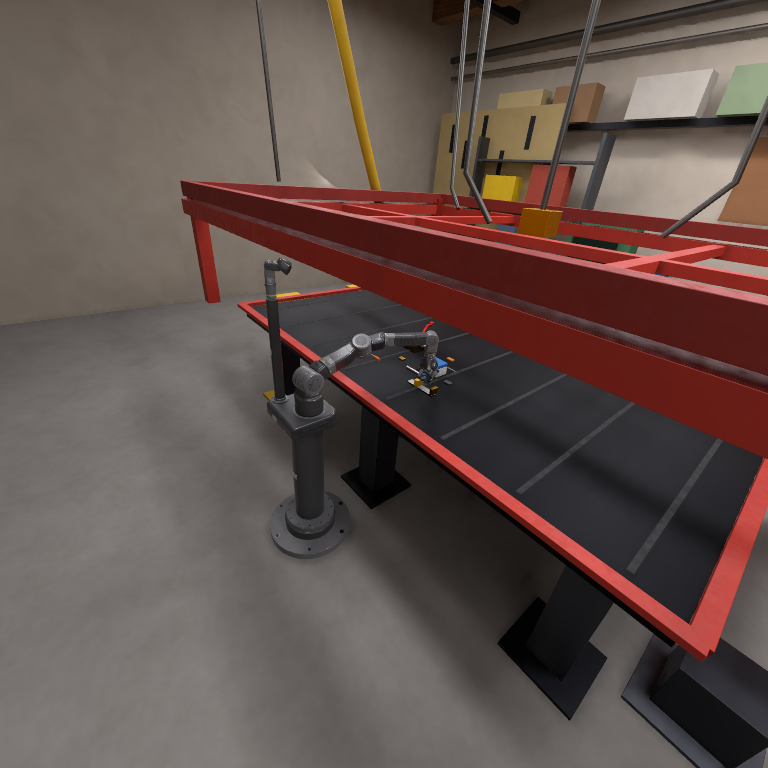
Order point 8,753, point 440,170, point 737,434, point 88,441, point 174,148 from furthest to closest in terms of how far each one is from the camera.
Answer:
1. point 440,170
2. point 174,148
3. point 88,441
4. point 8,753
5. point 737,434

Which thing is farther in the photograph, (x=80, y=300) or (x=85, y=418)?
(x=80, y=300)

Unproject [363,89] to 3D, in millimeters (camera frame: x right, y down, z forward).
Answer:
(-336, -4833, 5968)

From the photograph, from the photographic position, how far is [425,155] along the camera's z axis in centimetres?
726.6

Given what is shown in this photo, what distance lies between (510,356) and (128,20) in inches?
219.24

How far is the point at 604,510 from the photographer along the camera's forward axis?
138.7 centimetres

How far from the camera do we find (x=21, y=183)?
405.9 centimetres

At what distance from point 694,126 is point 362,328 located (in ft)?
16.781

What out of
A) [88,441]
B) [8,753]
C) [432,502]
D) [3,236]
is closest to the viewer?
[8,753]

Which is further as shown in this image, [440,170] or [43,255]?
[440,170]

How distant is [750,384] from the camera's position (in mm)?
576

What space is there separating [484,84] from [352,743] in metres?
8.744

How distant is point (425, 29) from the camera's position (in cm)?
619.6

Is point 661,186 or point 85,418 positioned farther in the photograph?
point 661,186

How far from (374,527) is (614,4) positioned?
7.322 metres

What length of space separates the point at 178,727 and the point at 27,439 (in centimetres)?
248.1

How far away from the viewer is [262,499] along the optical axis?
2.393 metres

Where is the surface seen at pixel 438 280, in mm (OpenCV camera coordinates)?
(155, -295, 1037)

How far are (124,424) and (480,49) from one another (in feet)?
11.516

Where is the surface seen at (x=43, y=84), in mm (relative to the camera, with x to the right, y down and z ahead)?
(-3617, -3182, 3863)

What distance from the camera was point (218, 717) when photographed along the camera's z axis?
4.710 ft

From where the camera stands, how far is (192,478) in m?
2.510

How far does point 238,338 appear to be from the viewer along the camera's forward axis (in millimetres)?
4594
